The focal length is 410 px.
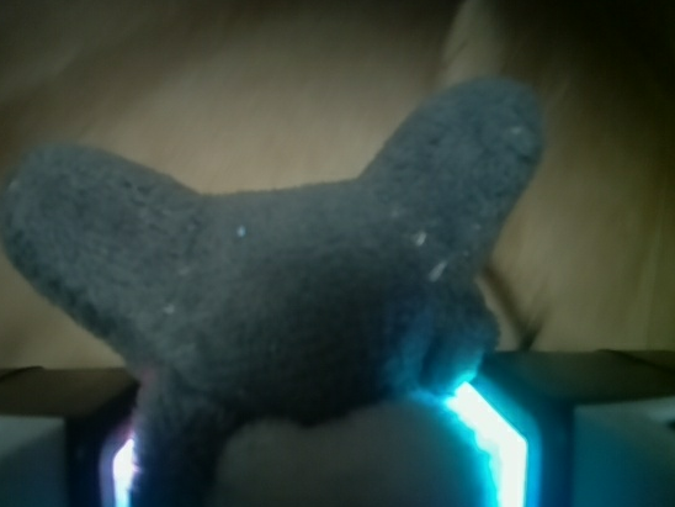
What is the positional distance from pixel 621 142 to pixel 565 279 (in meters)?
0.028

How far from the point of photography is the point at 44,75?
5.7 cm

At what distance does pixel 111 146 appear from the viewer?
0.063 m

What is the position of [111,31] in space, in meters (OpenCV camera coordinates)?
(-0.035, -0.035, 0.058)

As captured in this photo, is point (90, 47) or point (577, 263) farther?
point (577, 263)

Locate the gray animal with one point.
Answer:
[282, 292]

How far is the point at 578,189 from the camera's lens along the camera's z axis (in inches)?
3.12

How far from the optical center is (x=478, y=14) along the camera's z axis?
7.1 centimetres

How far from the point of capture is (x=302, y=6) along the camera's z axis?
65mm

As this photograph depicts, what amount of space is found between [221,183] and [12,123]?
3.5 cm

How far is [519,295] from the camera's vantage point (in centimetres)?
8.0

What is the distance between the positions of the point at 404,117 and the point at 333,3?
0.074 ft

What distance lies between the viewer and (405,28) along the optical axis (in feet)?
0.226

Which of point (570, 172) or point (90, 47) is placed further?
point (570, 172)

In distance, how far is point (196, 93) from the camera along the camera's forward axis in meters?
0.064

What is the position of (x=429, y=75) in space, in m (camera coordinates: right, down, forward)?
(0.016, -0.031, 0.071)
